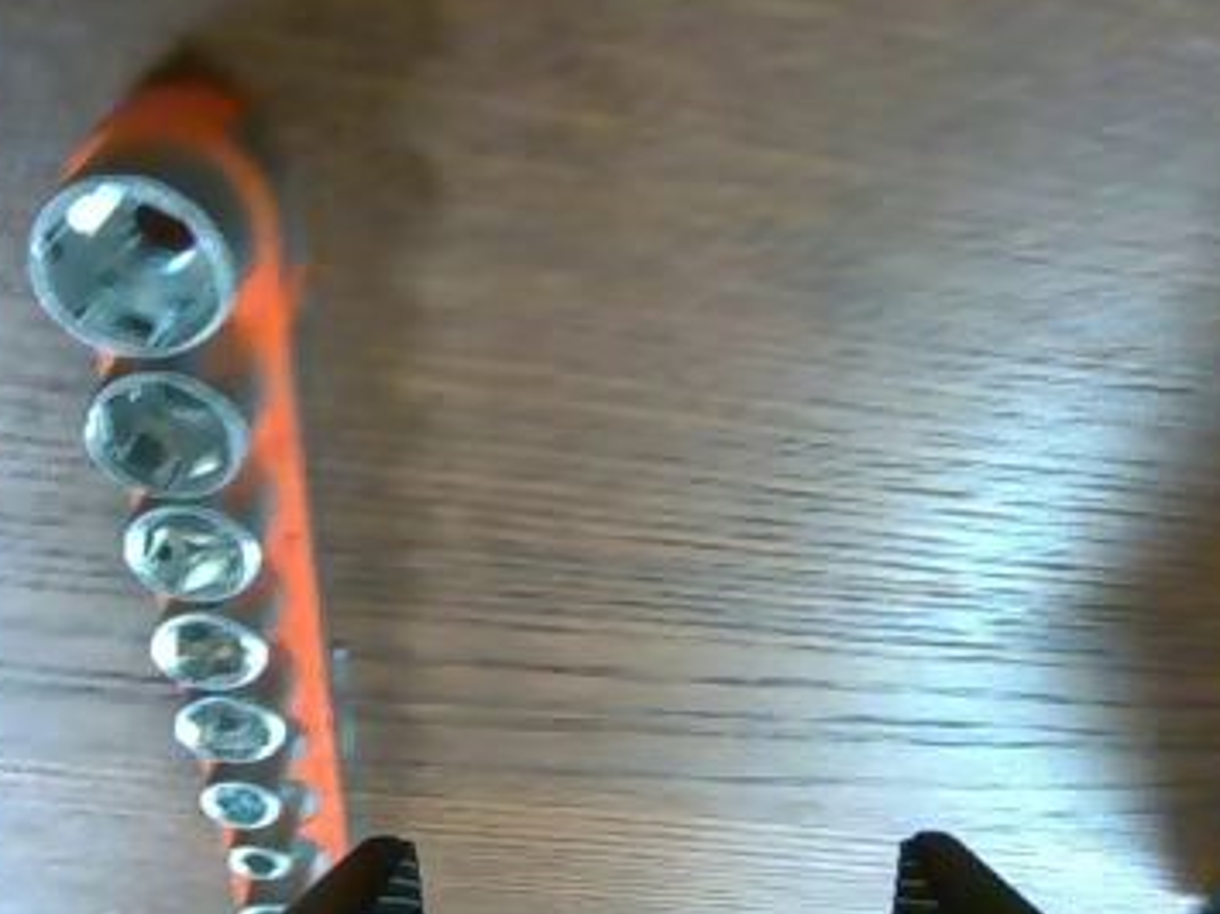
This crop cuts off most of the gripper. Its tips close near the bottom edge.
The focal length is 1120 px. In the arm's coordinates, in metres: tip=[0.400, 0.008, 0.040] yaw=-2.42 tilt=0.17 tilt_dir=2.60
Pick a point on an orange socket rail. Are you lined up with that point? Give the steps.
Orange socket rail: at (187, 118)
Going straight down, the gripper lands at: (637, 530)
Error right in the image ~ -0.040 m
Error up in the image ~ 0.053 m
Image right, in the arm's axes = (cos(yaw), sin(yaw)) = (cos(-2.42), sin(-2.42)) = (-0.751, -0.661)
Image up, in the arm's axes = (-sin(yaw), cos(yaw)) = (0.661, -0.751)
Move = error right * image right + error up * image up = -0.040 * (-0.751, -0.661) + 0.053 * (0.661, -0.751) = (0.065, -0.013) m
New position = tip + move = (0.400, 0.008) + (0.065, -0.013) = (0.465, -0.005) m
Length of the move = sqrt(0.065**2 + (-0.013)**2) = 0.066 m
Lined up (within 0.02 m)? 0.066 >= 0.02, so no
